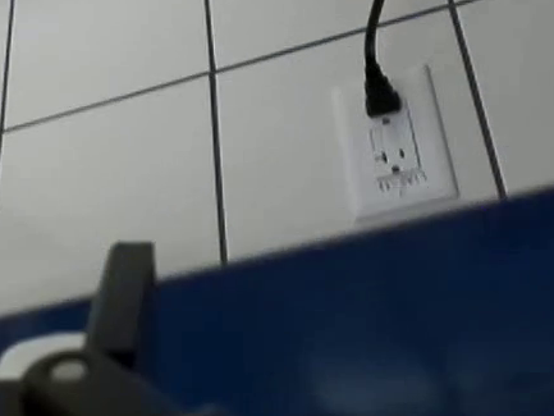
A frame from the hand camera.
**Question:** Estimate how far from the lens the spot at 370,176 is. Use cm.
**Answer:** Maybe 68.1 cm.

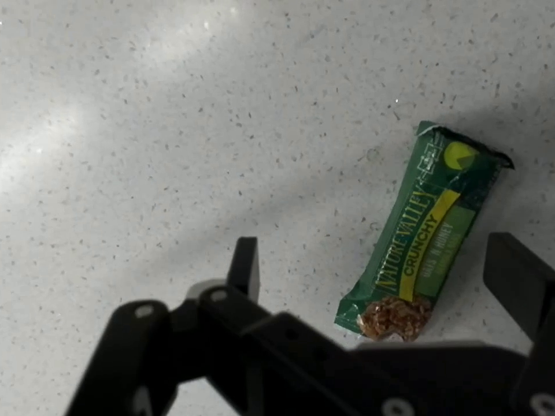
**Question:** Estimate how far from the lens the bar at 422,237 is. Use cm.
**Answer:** Maybe 21.4 cm.

